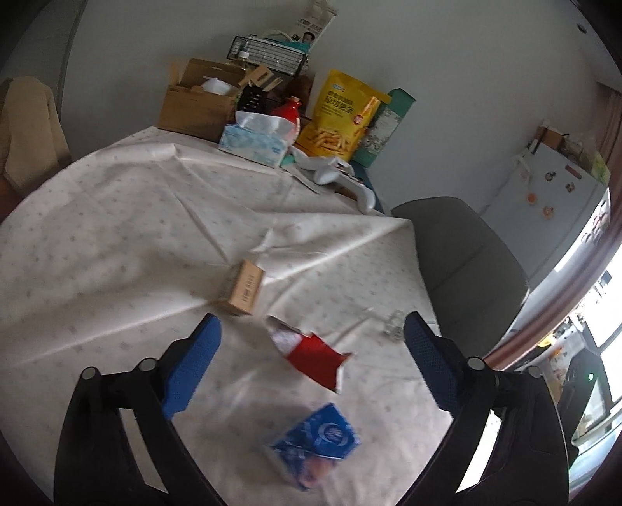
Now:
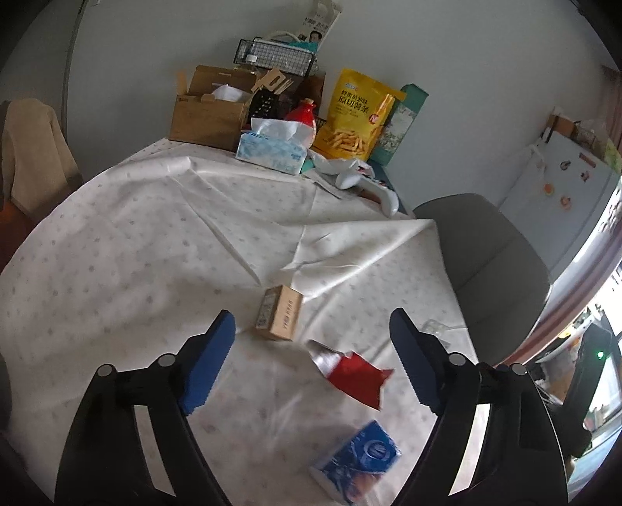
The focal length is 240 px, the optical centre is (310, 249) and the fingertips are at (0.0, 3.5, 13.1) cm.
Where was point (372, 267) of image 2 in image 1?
[342, 257]
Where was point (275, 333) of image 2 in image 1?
[233, 305]
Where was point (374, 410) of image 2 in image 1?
[332, 393]
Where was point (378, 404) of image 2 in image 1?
[335, 387]
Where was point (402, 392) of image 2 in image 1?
[364, 379]
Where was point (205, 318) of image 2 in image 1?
[171, 289]
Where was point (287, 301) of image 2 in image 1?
[248, 275]
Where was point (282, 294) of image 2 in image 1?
[244, 268]
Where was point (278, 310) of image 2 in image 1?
[239, 282]
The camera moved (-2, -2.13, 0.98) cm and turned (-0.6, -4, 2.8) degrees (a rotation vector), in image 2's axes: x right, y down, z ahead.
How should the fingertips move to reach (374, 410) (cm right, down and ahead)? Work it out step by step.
Same point in image 1: (332, 393)
Lens distortion: too large to triangulate
Depth by eye ≈ 19.1 cm
Right of the camera ≈ 6.3 cm
Down from the camera ≈ 15.9 cm
From the fingertips = (right, down, depth) - fingertips = (6.3, 15.9, 19.1) - (0.0, 3.5, 13.1) = (6.3, 12.4, 6.0) cm
If I closed now, would that point be between the fingertips? no
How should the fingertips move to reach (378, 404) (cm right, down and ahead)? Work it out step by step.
Same point in image 1: (335, 387)
Lens distortion: too large to triangulate
Depth by eye ≈ 17.4 cm
Right of the camera ≈ 6.1 cm
Down from the camera ≈ 13.8 cm
From the fingertips = (right, down, depth) - fingertips = (6.1, 13.8, 17.4) - (0.0, 3.5, 13.1) = (6.1, 10.3, 4.3) cm
If I closed now, would that point be between the fingertips? no
